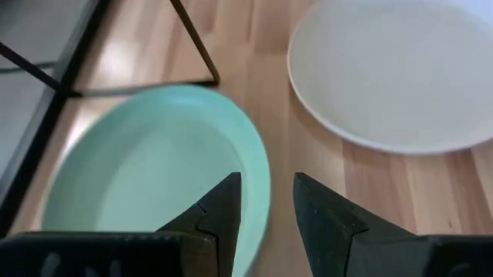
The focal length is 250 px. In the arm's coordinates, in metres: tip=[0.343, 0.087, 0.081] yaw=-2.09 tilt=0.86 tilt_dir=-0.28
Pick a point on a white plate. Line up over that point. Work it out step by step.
White plate: pixel (390, 57)
Spot straight below the gripper: (294, 220)
Error right in the picture ≈ 0.101 m
Error up in the picture ≈ 0.140 m
Picture right, in the arm's axes = (cos(yaw), sin(yaw)) = (cos(-2.09), sin(-2.09)) = (-0.496, -0.868)
Picture up, in the arm's axes = (-sin(yaw), cos(yaw)) = (0.868, -0.496)
Move = error right * picture right + error up * picture up = 0.101 * (-0.496, -0.868) + 0.140 * (0.868, -0.496) = (0.071, -0.157) m
Target = tip + move = (0.343, 0.087) + (0.071, -0.157) = (0.414, -0.070) m
Distance to move = sqrt(0.071^2 + (-0.157)^2) = 0.172 m
Lined up to begin with (within 0.02 m)? 0.172 >= 0.02, so no
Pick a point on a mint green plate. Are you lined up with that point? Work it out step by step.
Mint green plate: pixel (177, 138)
Spot straight below the gripper: (294, 220)
Error right in the picture ≈ -0.108 m
Error up in the picture ≈ 0.084 m
Picture right, in the arm's axes = (cos(yaw), sin(yaw)) = (cos(-2.09), sin(-2.09)) = (-0.496, -0.868)
Picture up, in the arm's axes = (-sin(yaw), cos(yaw)) = (0.868, -0.496)
Move = error right * picture right + error up * picture up = -0.108 * (-0.496, -0.868) + 0.084 * (0.868, -0.496) = (0.126, 0.052) m
Target = tip + move = (0.343, 0.087) + (0.126, 0.052) = (0.469, 0.139) m
Distance to move = sqrt(0.126^2 + 0.052^2) = 0.136 m
Lined up (within 0.02 m)? 0.136 >= 0.02, so no
